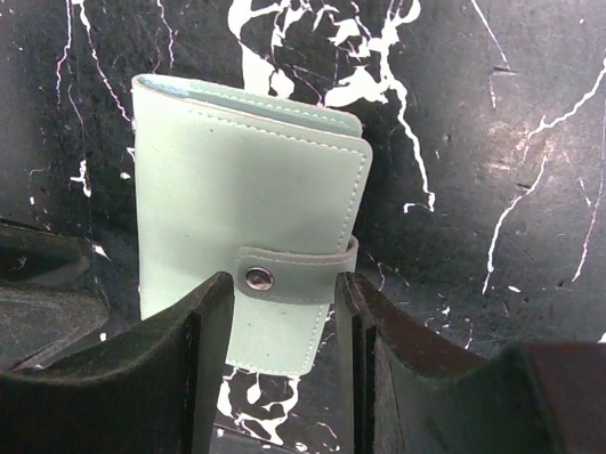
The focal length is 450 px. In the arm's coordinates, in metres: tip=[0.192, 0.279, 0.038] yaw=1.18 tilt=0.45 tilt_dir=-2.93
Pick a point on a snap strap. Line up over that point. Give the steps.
Snap strap: at (288, 277)
Where the gripper would land: (284, 277)
Gap right in the picture: about 0.001 m
Gap up in the picture: about 0.000 m
Picture right, in the arm's axes = (cos(yaw), sin(yaw)) = (cos(1.18), sin(1.18)) = (0.381, 0.925)
Picture up, in the arm's axes = (-sin(yaw), cos(yaw)) = (-0.925, 0.381)
Move = gap right * picture right + gap up * picture up = 0.001 * (0.381, 0.925) + 0.000 * (-0.925, 0.381) = (0.000, 0.001) m
Target = tip + move = (0.192, 0.279) + (0.000, 0.001) = (0.192, 0.280) m
Length of the move = sqrt(0.000^2 + 0.001^2) = 0.001 m
Already lined up (within 0.02 m)? 0.001 < 0.02, so yes
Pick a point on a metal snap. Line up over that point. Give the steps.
Metal snap: at (259, 280)
Where the gripper would land: (284, 277)
Gap right in the picture: about -0.008 m
Gap up in the picture: about -0.001 m
Picture right, in the arm's axes = (cos(yaw), sin(yaw)) = (cos(1.18), sin(1.18)) = (0.381, 0.925)
Picture up, in the arm's axes = (-sin(yaw), cos(yaw)) = (-0.925, 0.381)
Move = gap right * picture right + gap up * picture up = -0.008 * (0.381, 0.925) + (-0.001) * (-0.925, 0.381) = (-0.002, -0.008) m
Target = tip + move = (0.192, 0.279) + (-0.002, -0.008) = (0.190, 0.271) m
Length of the move = sqrt((-0.002)^2 + (-0.008)^2) = 0.008 m
Already lined up (within 0.02 m)? 0.008 < 0.02, so yes
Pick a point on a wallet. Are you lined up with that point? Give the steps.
Wallet: at (250, 180)
Where the gripper would land: (284, 277)
Gap right in the picture: about -0.011 m
Gap up in the picture: about 0.033 m
Picture right, in the arm's axes = (cos(yaw), sin(yaw)) = (cos(1.18), sin(1.18)) = (0.381, 0.925)
Picture up, in the arm's axes = (-sin(yaw), cos(yaw)) = (-0.925, 0.381)
Move = gap right * picture right + gap up * picture up = -0.011 * (0.381, 0.925) + 0.033 * (-0.925, 0.381) = (-0.035, 0.002) m
Target = tip + move = (0.192, 0.279) + (-0.035, 0.002) = (0.157, 0.281) m
Length of the move = sqrt((-0.035)^2 + 0.002^2) = 0.035 m
Lined up (within 0.02 m)? 0.035 >= 0.02, so no
